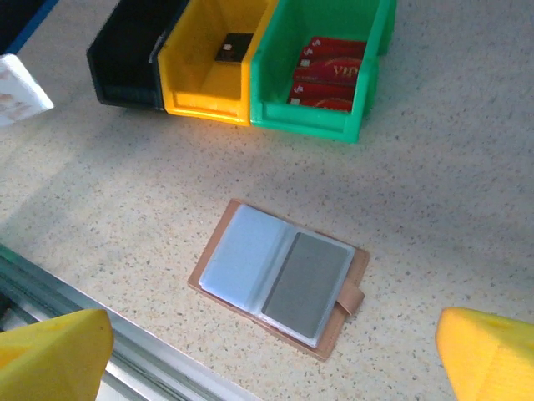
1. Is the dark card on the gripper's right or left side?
Left, that's it.
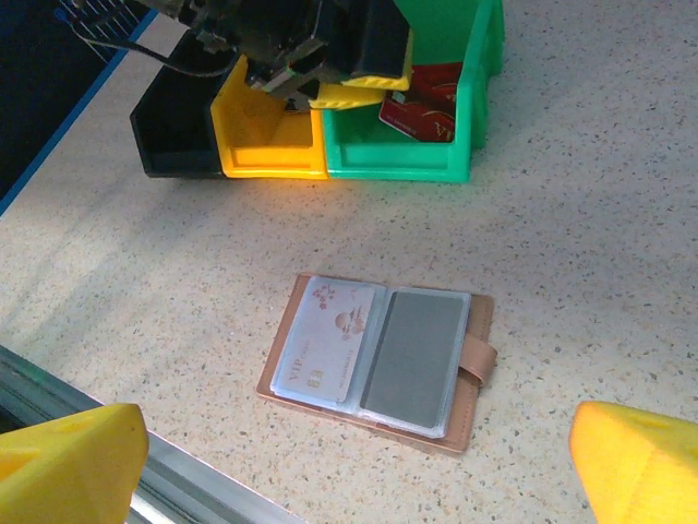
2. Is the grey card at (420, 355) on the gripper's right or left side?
Right, that's it.
